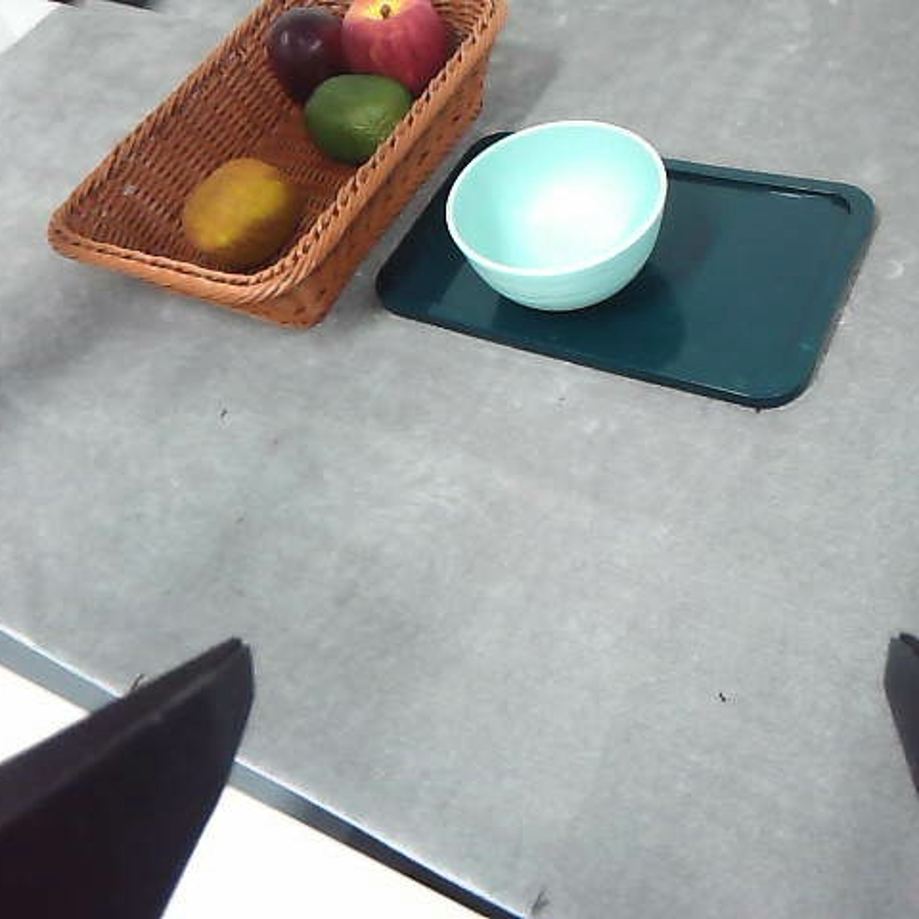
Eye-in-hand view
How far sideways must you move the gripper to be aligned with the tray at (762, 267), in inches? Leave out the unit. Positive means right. 4
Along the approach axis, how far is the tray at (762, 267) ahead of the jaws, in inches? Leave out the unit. 15
